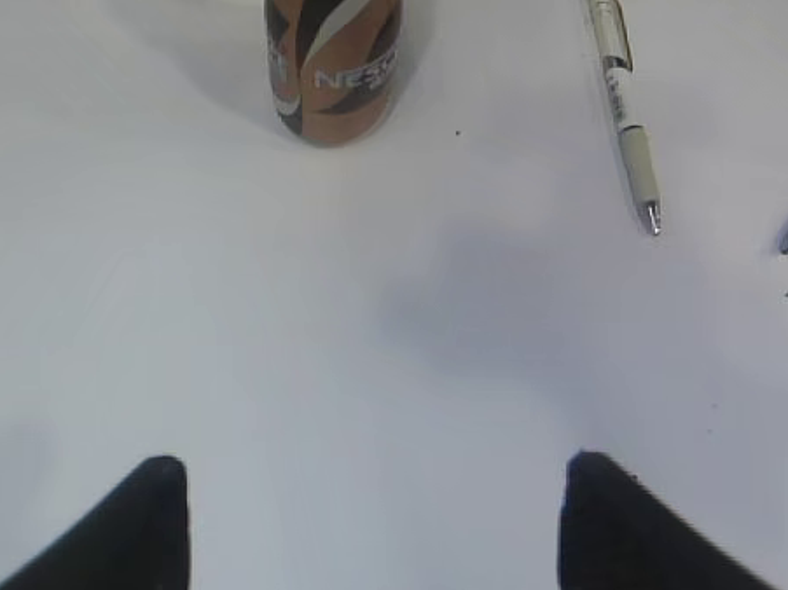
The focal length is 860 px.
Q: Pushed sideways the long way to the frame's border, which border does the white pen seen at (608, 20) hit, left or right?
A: left
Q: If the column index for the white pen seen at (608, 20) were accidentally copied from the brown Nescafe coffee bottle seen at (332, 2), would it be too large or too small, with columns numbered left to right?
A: too small
